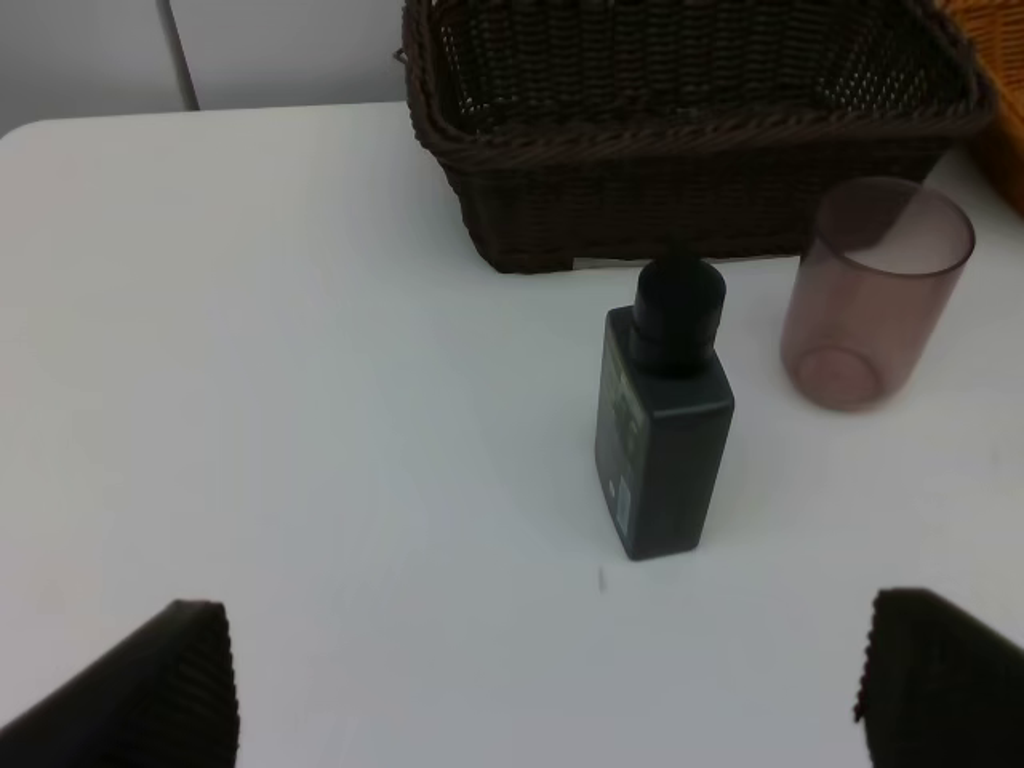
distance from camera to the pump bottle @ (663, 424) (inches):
14.1
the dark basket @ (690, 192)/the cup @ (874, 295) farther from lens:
dark basket
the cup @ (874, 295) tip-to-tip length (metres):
0.112
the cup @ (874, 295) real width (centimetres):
6.3
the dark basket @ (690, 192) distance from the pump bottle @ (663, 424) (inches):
7.4
